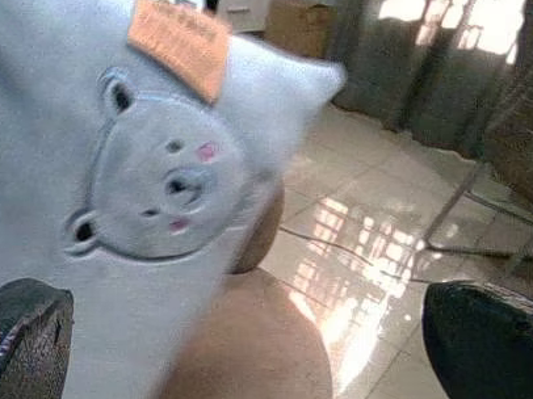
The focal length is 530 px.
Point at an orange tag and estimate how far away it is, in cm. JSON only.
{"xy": [187, 40], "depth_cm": 24.6}
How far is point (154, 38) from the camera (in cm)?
23.8
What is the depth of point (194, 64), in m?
0.247
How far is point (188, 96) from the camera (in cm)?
24.7
